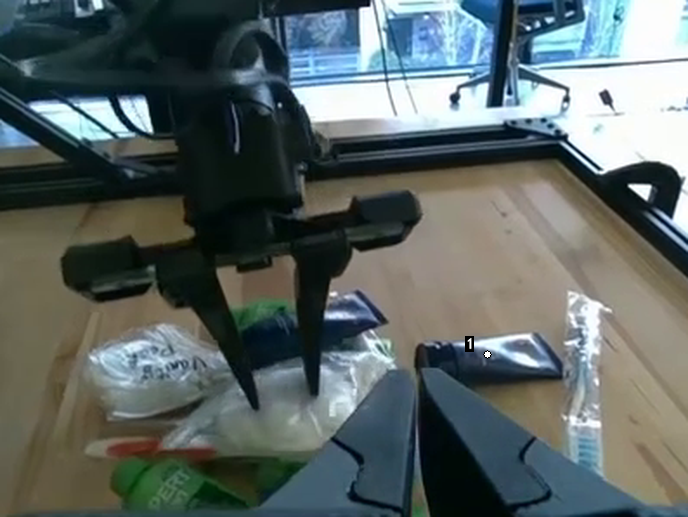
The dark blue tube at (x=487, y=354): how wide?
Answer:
Around 1.2 inches.
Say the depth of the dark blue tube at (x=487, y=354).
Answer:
Around 14.8 inches.
